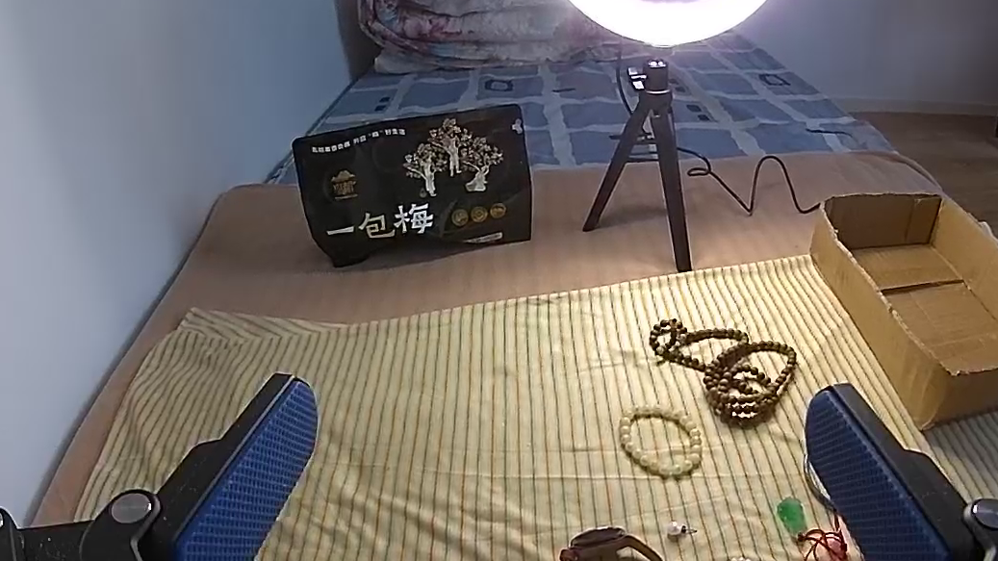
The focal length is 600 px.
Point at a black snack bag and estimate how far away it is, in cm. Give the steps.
Pixel: (447, 179)
Opposite edges: (304, 201), (528, 170)
Size in the image = √((528 − 304)² + (201 − 170)²) = 226 px
True size ≈ 23.1 cm
Distance = focal length × true size / size in the image = 600 × 23.1 / 226 = 61.3 cm
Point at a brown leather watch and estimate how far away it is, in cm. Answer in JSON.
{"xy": [608, 540], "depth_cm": 30.1}
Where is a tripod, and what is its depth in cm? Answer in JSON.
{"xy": [656, 122], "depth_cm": 55.8}
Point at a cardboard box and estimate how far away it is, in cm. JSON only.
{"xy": [966, 336], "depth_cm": 43.3}
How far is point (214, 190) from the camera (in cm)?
68.8
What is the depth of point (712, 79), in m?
1.193
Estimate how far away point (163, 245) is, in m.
0.561
